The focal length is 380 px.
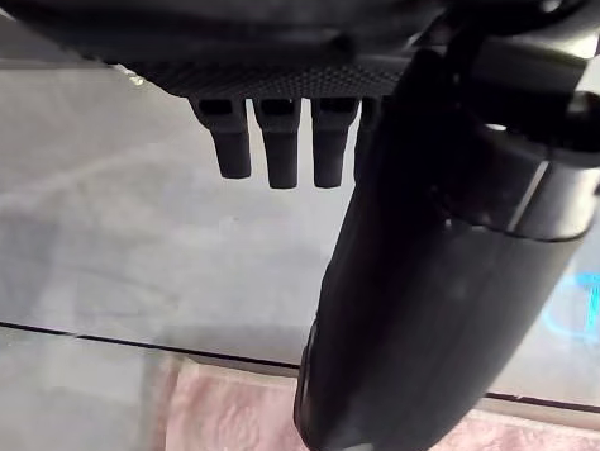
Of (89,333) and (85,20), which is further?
(89,333)

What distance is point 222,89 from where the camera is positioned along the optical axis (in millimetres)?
86

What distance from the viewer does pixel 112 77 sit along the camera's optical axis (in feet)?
1.170

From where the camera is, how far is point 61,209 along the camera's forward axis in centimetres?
38.3

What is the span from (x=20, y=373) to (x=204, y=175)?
27.5cm

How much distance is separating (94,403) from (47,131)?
0.846 ft

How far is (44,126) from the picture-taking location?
38.1 centimetres

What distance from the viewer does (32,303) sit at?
39.9cm

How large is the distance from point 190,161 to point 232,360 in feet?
0.570

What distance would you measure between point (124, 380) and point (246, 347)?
12.7 centimetres

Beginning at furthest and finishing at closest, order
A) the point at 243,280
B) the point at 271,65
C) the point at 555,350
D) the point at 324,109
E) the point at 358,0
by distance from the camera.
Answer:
1. the point at 243,280
2. the point at 555,350
3. the point at 324,109
4. the point at 271,65
5. the point at 358,0

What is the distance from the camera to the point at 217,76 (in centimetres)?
7.8

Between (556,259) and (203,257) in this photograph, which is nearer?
(556,259)

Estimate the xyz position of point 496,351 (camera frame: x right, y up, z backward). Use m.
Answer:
(0.031, -0.020, -0.059)

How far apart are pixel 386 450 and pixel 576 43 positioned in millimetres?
78

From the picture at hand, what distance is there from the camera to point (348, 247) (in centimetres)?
6.3

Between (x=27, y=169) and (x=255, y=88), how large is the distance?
393mm

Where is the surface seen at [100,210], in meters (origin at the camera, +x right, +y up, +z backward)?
(-0.180, 0.014, -0.371)

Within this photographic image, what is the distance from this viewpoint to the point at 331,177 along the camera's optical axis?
203 mm

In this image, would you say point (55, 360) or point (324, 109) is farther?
point (55, 360)

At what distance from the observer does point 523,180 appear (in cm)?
4.2

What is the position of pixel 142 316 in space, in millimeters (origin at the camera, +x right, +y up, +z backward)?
(-141, -82, -367)

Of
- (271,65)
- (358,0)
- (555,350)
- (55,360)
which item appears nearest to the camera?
(358,0)
